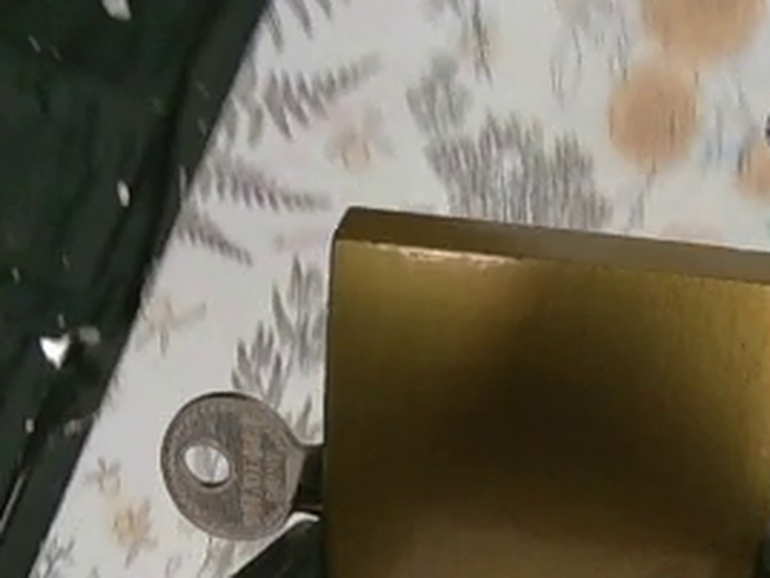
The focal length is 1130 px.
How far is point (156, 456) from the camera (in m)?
0.327
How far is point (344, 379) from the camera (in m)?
0.122
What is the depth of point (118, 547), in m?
0.329
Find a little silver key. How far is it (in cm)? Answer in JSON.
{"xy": [241, 473], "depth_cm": 13.2}
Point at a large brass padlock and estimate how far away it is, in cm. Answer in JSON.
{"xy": [559, 407], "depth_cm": 12.3}
